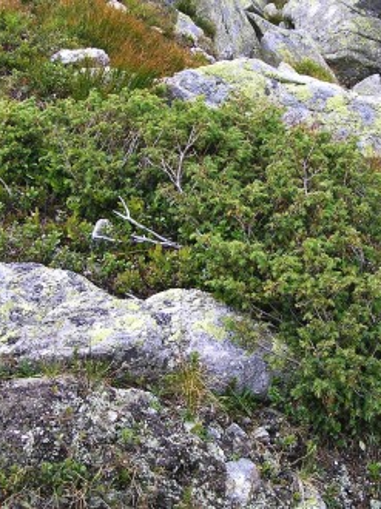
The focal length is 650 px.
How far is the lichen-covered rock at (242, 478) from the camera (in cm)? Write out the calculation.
Edges: (242, 458), (242, 504)
Physical span ≈ 30.0 cm
Span in the image = 504 - 458 = 46 px
Depth = focal length * physical span / span in the image = 650 * 30.0 / 46 = 423.9 cm
